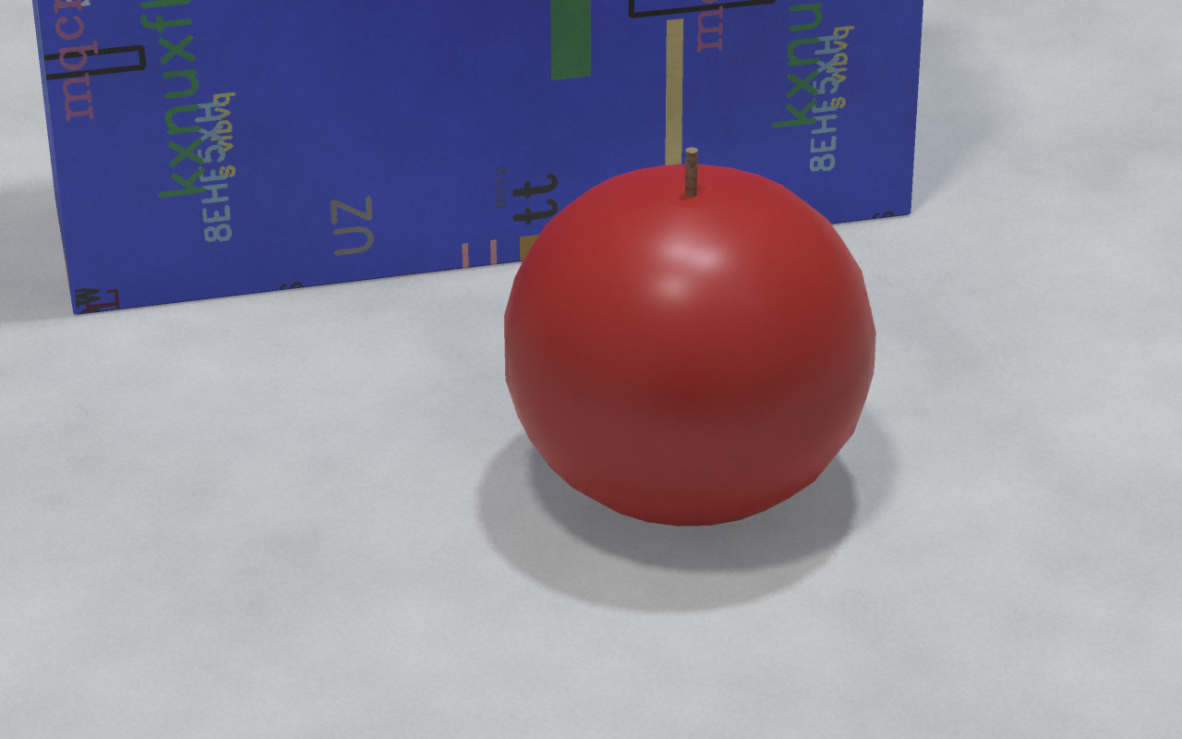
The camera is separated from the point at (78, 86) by sixty-eight centimetres.
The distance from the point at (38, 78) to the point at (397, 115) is sixteen centimetres.
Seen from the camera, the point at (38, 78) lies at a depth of eighty-two centimetres.
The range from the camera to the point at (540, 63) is seventy-one centimetres.
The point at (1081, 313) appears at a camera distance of seventy-one centimetres.
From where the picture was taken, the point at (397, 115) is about seventy-one centimetres away.
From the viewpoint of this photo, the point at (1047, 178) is seventy-seven centimetres away.
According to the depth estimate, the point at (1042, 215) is seventy-five centimetres from the camera.
